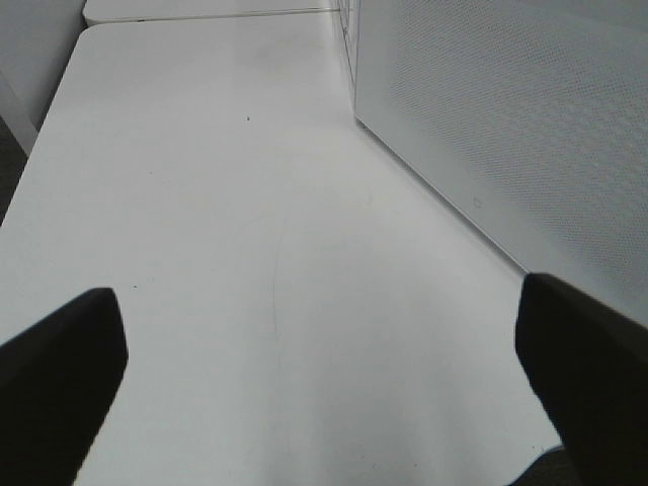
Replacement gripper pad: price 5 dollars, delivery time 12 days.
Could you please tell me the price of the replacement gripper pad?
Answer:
5 dollars
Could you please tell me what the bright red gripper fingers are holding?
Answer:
The gripper fingers are black rather than red, and nothing is visible between them.
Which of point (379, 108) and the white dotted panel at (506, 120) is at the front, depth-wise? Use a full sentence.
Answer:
Between point (379, 108) and the white dotted panel at (506, 120), the lens is nearest to the white dotted panel at (506, 120).
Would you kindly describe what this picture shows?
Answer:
A mostly bare, pale surface with a few small marks is seen between two dark gripper fingers, with a light grey upright panel on the right.
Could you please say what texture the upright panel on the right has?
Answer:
It is covered in a fine, regular pattern of small dots.
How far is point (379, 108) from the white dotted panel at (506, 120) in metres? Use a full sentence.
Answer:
Between point (379, 108) and the white dotted panel at (506, 120), the distance is 0.163 meters.
